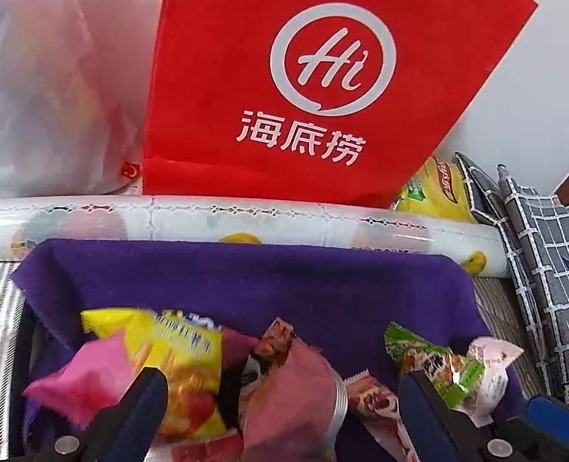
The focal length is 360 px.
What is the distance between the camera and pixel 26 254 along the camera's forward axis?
0.19 m

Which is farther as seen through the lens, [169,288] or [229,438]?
[169,288]

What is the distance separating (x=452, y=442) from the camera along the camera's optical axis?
0.221ft

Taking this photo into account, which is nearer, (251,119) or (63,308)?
(63,308)

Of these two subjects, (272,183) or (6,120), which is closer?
(6,120)

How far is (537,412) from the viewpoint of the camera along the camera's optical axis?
144 mm

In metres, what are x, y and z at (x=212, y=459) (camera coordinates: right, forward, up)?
(-0.032, 0.129, -0.098)

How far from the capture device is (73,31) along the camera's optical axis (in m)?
0.18

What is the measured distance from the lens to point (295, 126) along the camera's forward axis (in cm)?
25.2

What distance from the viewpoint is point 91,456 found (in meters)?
0.06

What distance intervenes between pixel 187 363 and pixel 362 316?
159 millimetres

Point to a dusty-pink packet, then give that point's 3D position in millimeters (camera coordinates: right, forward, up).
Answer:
[290, 407], at (3, 144, -78)

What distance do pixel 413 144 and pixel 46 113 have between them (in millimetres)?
270

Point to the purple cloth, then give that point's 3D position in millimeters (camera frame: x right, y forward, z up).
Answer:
[253, 280], at (-22, 245, -34)

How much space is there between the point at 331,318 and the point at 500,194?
0.870 feet

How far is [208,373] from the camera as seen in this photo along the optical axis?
14.6 centimetres

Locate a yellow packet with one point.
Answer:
(183, 355)

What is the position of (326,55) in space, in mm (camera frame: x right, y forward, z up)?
(27, 212, 116)

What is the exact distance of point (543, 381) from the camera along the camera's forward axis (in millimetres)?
281

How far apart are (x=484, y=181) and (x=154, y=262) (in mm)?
394
